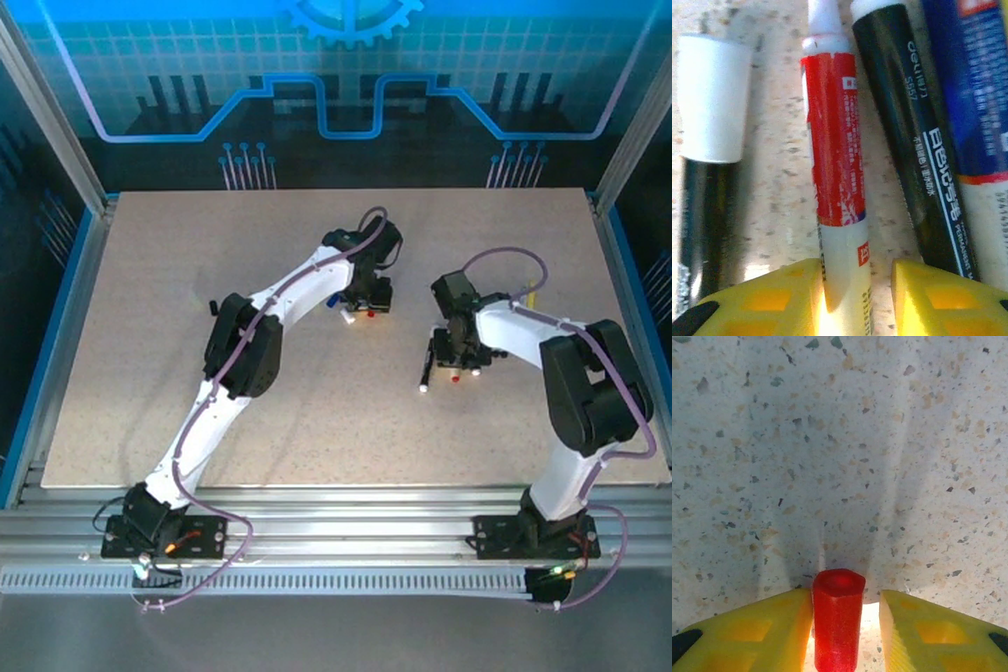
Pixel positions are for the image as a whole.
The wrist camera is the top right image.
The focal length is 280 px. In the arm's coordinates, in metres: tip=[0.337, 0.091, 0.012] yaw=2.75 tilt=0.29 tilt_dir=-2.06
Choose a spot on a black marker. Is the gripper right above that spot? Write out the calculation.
Black marker: pixel (908, 140)
Where the gripper would land: (857, 272)
Gap right in the picture ≈ 0.013 m
Gap up in the picture ≈ 0.045 m
Picture right, in the arm's axes = (cos(yaw), sin(yaw)) = (cos(2.75), sin(2.75)) = (-0.924, 0.382)
Picture up, in the arm's axes = (-sin(yaw), cos(yaw)) = (-0.382, -0.924)
Move = gap right × picture right + gap up × picture up = 0.013 × (-0.924, 0.382) + 0.045 × (-0.382, -0.924) = (-0.029, -0.037) m
Target = tip + move = (0.337, 0.091) + (-0.029, -0.037) = (0.308, 0.054) m
Length of the move = √((-0.029)² + (-0.037)²) = 0.047 m
Lined up (within 0.02 m)? 0.047 ≥ 0.02, so no
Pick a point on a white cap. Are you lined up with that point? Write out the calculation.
White cap: pixel (712, 98)
Where the gripper would land: (857, 272)
Gap right in the picture ≈ -0.037 m
Gap up in the picture ≈ 0.057 m
Picture right, in the arm's axes = (cos(yaw), sin(yaw)) = (cos(2.75), sin(2.75)) = (-0.924, 0.382)
Picture up, in the arm's axes = (-sin(yaw), cos(yaw)) = (-0.382, -0.924)
Move = gap right × picture right + gap up × picture up = -0.037 × (-0.924, 0.382) + 0.057 × (-0.382, -0.924) = (0.012, -0.067) m
Target = tip + move = (0.337, 0.091) + (0.012, -0.067) = (0.349, 0.024) m
Length of the move = √(0.012² + (-0.067)²) = 0.068 m
Lined up (within 0.02 m)? 0.068 ≥ 0.02, so no
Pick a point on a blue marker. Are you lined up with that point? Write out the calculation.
Blue marker: pixel (978, 91)
Where the gripper would land: (857, 272)
Gap right in the picture ≈ 0.028 m
Gap up in the picture ≈ 0.057 m
Picture right, in the arm's axes = (cos(yaw), sin(yaw)) = (cos(2.75), sin(2.75)) = (-0.924, 0.382)
Picture up, in the arm's axes = (-sin(yaw), cos(yaw)) = (-0.382, -0.924)
Move = gap right × picture right + gap up × picture up = 0.028 × (-0.924, 0.382) + 0.057 × (-0.382, -0.924) = (-0.048, -0.042) m
Target = tip + move = (0.337, 0.091) + (-0.048, -0.042) = (0.289, 0.049) m
Length of the move = √((-0.048)² + (-0.042)²) = 0.064 m
Lined up (within 0.02 m)? 0.064 ≥ 0.02, so no
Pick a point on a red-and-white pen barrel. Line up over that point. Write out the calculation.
Red-and-white pen barrel: pixel (835, 155)
Where the gripper would land: (857, 272)
Gap right in the picture ≈ -0.006 m
Gap up in the picture ≈ 0.042 m
Picture right, in the arm's axes = (cos(yaw), sin(yaw)) = (cos(2.75), sin(2.75)) = (-0.924, 0.382)
Picture up, in the arm's axes = (-sin(yaw), cos(yaw)) = (-0.382, -0.924)
Move = gap right × picture right + gap up × picture up = -0.006 × (-0.924, 0.382) + 0.042 × (-0.382, -0.924) = (-0.011, -0.041) m
Target = tip + move = (0.337, 0.091) + (-0.011, -0.041) = (0.326, 0.050) m
Length of the move = √((-0.011)² + (-0.041)²) = 0.042 m
Lined up to begin with (within 0.02 m)? 0.042 ≥ 0.02, so no
